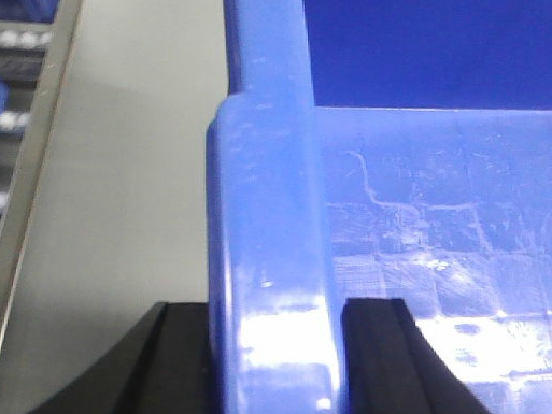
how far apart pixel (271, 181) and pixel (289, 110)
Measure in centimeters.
1.7 centimetres.
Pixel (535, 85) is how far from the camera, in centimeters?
29.7 centimetres.
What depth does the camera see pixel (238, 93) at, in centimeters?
11.0 centimetres.
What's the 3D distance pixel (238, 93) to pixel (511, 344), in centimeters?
24.0 centimetres.
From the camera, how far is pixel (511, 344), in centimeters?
28.6 centimetres.
